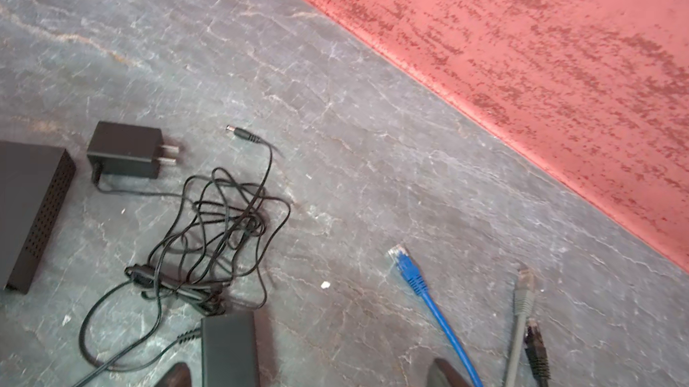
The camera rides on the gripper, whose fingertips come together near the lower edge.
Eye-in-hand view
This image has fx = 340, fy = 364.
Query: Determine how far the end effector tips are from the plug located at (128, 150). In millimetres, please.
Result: 238
